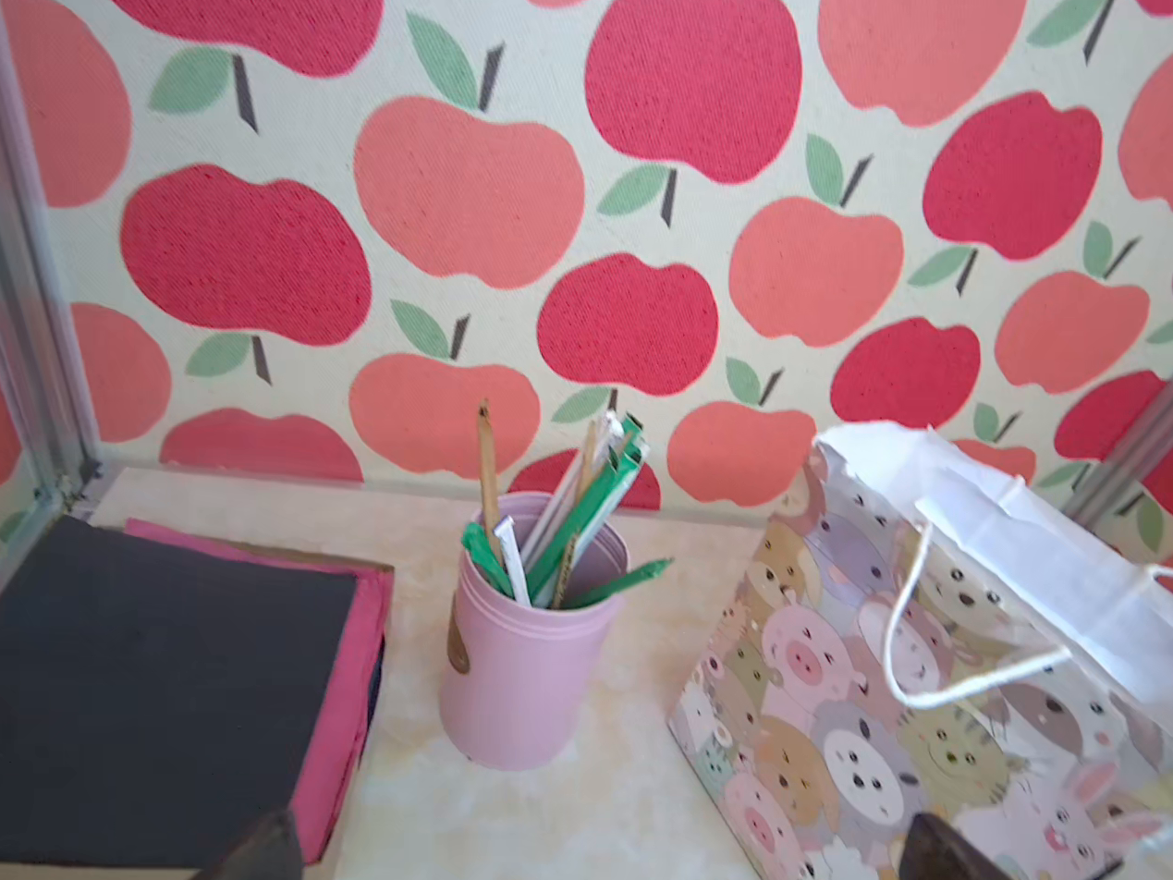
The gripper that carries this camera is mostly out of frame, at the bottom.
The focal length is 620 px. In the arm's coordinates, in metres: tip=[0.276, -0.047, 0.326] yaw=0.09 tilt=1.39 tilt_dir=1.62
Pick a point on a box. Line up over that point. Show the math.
Box: pixel (108, 677)
Going straight down, the gripper lands: below the picture
Error right in the picture ≈ -0.236 m
Error up in the picture ≈ 0.191 m
Picture right, in the arm's axes = (cos(yaw), sin(yaw)) = (cos(0.09), sin(0.09)) = (0.996, 0.090)
Picture up, in the arm's axes = (-sin(yaw), cos(yaw)) = (-0.090, 0.996)
Move = error right * picture right + error up * picture up = -0.236 * (0.996, 0.090) + 0.191 * (-0.090, 0.996) = (-0.252, 0.169) m
Target = tip + move = (0.276, -0.047) + (-0.252, 0.169) = (0.024, 0.122) m
Distance to move = sqrt((-0.252)^2 + 0.169^2) = 0.303 m
Already lined up (within 0.02 m)? 0.303 >= 0.02, so no
